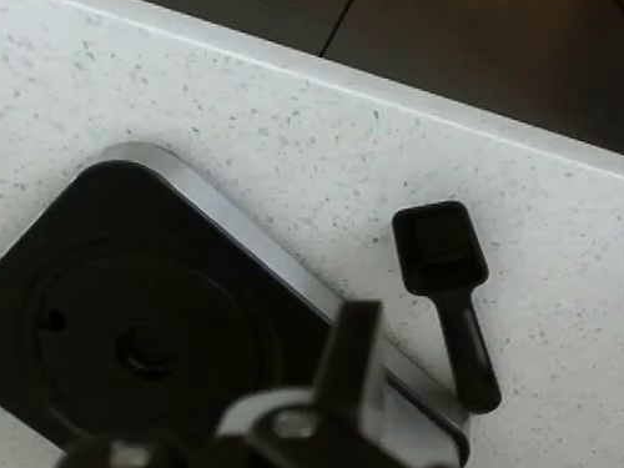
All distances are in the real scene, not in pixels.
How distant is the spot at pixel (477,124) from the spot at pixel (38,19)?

Roughly 8.8 inches

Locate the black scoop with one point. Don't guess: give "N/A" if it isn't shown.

(444,271)

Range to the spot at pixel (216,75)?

Roughly 18.7 inches

